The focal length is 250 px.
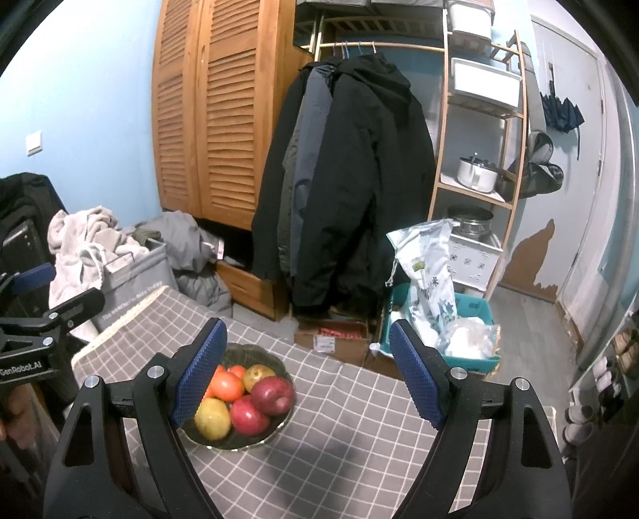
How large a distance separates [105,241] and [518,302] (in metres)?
2.162

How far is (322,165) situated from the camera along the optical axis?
591mm

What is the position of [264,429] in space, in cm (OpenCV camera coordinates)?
(-7.4, 28.5, 33.3)

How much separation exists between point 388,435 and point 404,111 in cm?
85.9

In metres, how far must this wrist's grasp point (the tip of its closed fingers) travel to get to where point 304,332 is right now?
0.816

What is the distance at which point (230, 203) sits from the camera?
0.893m

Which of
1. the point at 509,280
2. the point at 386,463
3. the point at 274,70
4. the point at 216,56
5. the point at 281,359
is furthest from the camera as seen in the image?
the point at 509,280

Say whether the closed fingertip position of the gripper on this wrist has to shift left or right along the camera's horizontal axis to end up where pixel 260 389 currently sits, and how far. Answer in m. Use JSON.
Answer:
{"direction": "left", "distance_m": 0.076}

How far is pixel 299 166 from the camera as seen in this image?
0.619 meters

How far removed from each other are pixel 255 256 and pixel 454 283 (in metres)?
0.690

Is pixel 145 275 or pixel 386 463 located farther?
pixel 145 275

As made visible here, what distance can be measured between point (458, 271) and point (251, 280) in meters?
0.800

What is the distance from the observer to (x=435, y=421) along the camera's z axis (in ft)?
0.194

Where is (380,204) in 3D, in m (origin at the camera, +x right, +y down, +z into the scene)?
(0.187, -0.142, 0.617)

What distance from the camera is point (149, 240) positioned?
2.321ft

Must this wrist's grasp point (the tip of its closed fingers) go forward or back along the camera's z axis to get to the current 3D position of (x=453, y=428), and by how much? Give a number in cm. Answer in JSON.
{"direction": "back", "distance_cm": 8.2}

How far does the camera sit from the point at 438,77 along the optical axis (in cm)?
70.7

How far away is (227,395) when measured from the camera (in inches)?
14.42

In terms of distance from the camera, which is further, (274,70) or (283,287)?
(283,287)

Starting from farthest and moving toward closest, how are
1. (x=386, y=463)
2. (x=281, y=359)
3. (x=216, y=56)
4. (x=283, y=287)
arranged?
(x=283, y=287) → (x=216, y=56) → (x=281, y=359) → (x=386, y=463)

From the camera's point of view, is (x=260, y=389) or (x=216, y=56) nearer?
(x=260, y=389)

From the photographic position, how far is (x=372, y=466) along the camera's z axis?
298 millimetres

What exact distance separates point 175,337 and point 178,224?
1.720ft

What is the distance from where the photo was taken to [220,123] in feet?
2.468

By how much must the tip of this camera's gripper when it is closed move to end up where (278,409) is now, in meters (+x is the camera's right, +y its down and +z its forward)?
(-0.050, 0.202, 0.207)

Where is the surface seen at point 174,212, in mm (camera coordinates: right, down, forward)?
(-579, -196, 936)

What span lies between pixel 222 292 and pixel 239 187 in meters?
0.502
